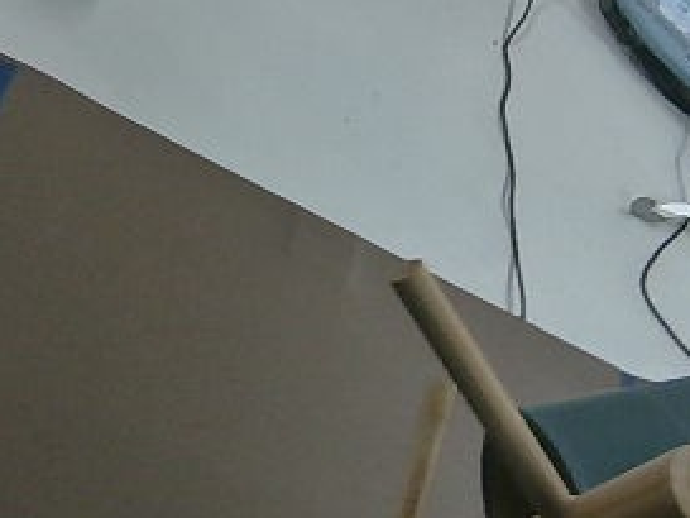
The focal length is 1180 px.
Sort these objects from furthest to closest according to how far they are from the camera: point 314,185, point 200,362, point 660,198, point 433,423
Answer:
point 660,198 > point 314,185 > point 200,362 > point 433,423

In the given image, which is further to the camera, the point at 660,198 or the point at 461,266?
the point at 660,198

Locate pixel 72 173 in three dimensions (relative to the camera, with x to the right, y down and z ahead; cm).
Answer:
(-13.5, -4.3, 58.0)

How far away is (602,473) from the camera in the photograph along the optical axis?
0.331m

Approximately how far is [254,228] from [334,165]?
8.26 inches

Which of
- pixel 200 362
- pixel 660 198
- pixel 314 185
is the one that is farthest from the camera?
pixel 660 198

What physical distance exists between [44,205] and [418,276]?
1.080 feet

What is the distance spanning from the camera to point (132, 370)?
54.9 cm

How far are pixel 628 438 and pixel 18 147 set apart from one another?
1.141ft

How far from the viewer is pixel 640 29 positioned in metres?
1.071

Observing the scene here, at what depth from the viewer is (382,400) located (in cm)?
61.5

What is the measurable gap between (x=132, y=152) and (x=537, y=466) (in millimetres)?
360

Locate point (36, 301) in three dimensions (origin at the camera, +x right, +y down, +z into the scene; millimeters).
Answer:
(-140, 19, 540)

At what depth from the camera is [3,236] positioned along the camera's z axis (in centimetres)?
54.6

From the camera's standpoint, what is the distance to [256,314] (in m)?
0.600

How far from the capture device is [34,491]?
19.66 inches

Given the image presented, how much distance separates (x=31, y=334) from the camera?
1.740 feet

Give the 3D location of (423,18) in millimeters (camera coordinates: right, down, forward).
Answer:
(64, -198, 955)

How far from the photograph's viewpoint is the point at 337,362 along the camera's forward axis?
0.613 meters

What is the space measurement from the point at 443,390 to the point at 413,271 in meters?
0.149

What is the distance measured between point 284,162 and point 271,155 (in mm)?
10

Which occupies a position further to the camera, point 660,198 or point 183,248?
point 660,198

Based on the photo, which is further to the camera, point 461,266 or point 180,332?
point 461,266
